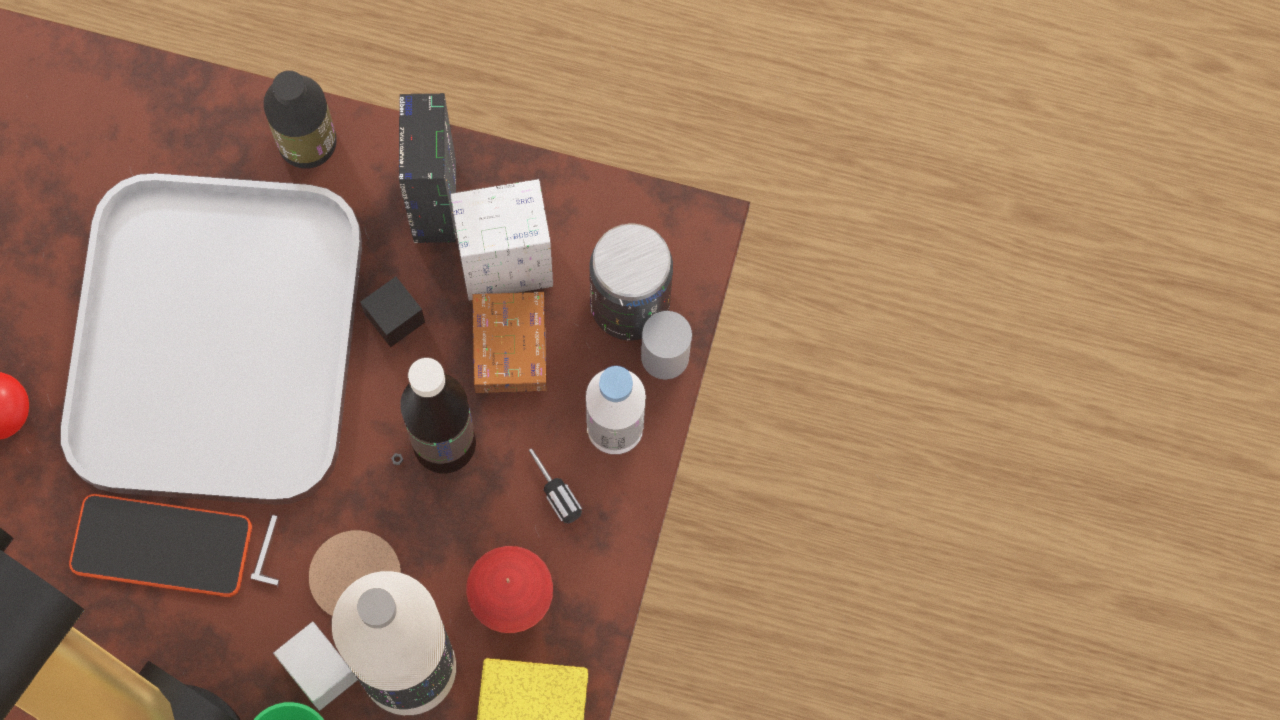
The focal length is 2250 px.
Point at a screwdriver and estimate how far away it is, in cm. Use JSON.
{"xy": [559, 496], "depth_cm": 210.2}
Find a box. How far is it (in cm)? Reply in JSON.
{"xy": [503, 238], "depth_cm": 206.0}
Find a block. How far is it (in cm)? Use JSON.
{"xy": [315, 666], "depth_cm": 202.2}
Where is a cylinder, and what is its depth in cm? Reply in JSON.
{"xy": [666, 344], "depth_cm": 209.4}
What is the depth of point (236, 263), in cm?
218.2
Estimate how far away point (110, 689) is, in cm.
180.1
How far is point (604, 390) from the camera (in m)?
2.00
